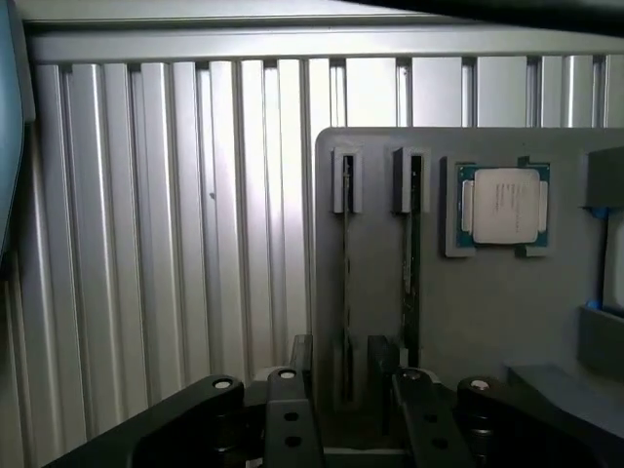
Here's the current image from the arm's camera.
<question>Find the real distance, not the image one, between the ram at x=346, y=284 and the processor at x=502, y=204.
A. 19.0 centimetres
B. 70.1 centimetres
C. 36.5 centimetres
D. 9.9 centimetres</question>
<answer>D</answer>
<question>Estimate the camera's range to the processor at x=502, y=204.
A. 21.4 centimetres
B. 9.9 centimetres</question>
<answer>A</answer>
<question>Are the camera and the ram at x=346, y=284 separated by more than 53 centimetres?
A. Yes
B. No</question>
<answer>B</answer>
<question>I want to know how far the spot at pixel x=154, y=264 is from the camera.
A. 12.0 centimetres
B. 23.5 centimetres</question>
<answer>B</answer>
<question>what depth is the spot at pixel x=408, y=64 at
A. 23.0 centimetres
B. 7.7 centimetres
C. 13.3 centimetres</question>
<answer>A</answer>
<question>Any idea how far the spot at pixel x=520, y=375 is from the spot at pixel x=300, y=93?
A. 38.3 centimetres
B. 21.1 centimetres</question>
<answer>B</answer>
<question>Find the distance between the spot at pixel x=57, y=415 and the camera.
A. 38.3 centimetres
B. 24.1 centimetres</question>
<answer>B</answer>
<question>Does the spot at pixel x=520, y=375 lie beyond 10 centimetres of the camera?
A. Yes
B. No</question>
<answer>A</answer>
